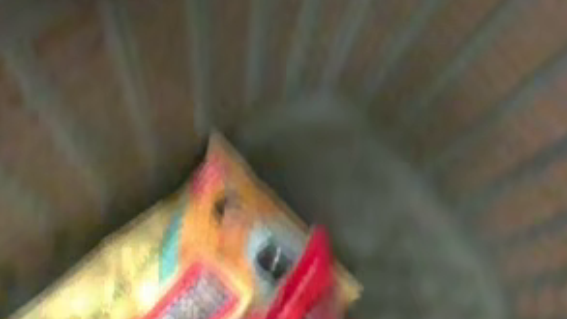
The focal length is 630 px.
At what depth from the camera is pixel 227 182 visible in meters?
0.375

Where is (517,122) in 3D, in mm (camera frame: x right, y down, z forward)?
(123, -19, 330)

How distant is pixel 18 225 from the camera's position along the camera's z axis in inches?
12.22

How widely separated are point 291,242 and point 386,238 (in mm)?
85

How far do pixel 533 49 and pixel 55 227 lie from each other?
26.2cm

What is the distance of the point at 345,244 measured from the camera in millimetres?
419

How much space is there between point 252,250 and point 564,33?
0.651 feet

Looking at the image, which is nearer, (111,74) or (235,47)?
(111,74)

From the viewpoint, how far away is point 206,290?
363mm

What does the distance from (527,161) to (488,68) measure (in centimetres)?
5.7

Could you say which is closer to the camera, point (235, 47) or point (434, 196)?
point (235, 47)

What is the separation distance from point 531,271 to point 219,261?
195 mm

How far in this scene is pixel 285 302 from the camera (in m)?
0.332

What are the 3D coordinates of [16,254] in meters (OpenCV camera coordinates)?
(-0.144, 0.051, 0.337)

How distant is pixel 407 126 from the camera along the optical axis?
1.355ft

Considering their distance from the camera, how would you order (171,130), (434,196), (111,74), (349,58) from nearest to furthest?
(111,74), (171,130), (349,58), (434,196)

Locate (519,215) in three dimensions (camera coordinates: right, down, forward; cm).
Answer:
(14.0, 3.4, 37.1)

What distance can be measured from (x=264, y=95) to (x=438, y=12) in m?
0.117

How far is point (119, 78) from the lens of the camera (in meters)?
0.261

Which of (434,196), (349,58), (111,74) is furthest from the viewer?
(434,196)

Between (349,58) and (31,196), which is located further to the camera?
(349,58)

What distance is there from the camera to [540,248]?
0.369 meters

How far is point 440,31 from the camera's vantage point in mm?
339
